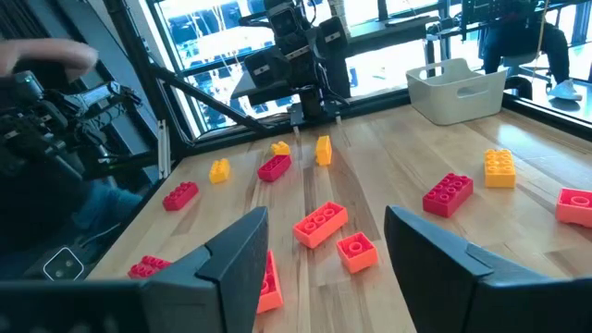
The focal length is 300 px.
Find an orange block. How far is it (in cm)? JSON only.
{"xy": [321, 223], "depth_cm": 36.0}
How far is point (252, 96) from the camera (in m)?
0.590
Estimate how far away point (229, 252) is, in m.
0.071
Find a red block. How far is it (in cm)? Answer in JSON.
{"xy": [450, 192], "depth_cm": 35.7}
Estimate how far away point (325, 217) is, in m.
0.368
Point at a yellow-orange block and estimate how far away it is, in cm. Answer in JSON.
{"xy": [500, 171], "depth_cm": 37.1}
